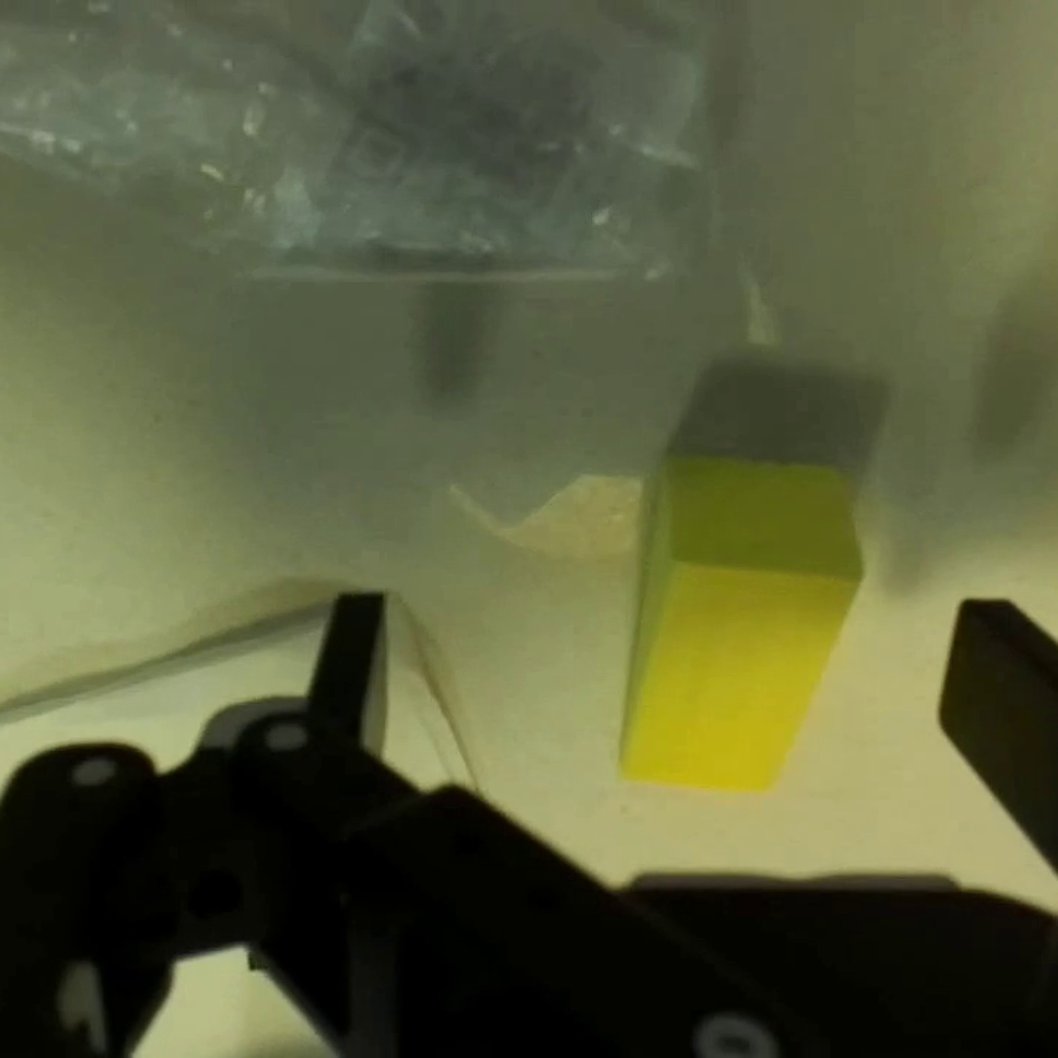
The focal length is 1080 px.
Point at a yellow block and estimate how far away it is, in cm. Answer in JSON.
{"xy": [753, 548], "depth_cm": 16.7}
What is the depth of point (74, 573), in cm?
19.5
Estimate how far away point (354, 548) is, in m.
0.191
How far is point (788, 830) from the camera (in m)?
0.210
